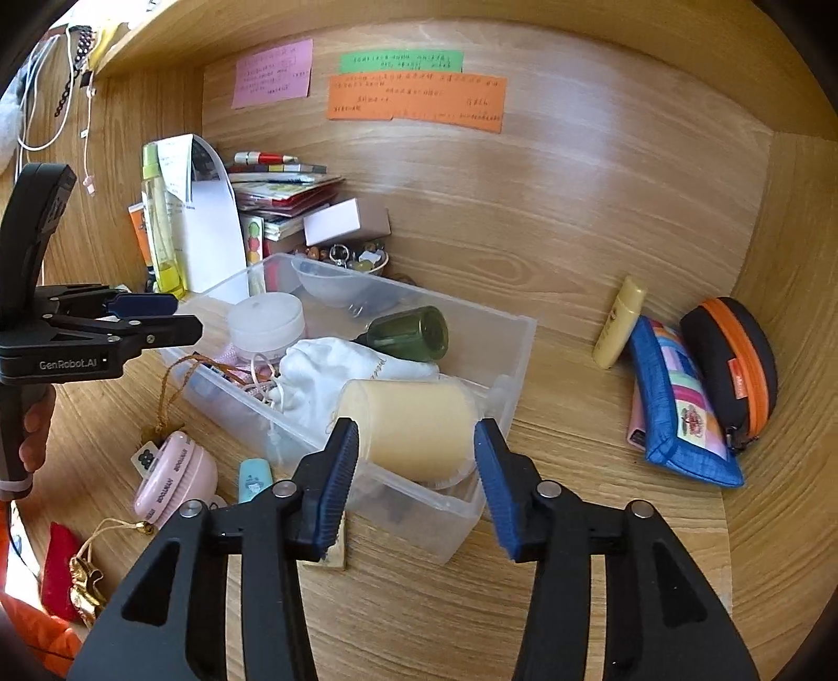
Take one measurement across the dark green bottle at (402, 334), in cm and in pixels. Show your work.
Physical size: about 6.9 cm
Edges: (361, 334), (448, 334)
Size in the image = 448 - 361 = 87 px
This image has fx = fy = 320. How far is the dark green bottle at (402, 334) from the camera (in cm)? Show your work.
Depth = focal length * physical size / size in the image = 320 * 6.9 / 87 = 25.4 cm
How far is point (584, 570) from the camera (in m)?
0.046
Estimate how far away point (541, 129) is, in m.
0.251
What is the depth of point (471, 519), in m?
0.111
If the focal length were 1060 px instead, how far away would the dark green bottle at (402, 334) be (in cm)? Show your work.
Depth = focal length * physical size / size in the image = 1060 * 6.9 / 87 = 84.1 cm
